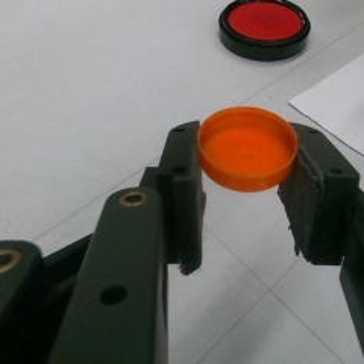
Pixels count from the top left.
What's the shallow orange cap at column 248, row 149's width?
2.5 cm
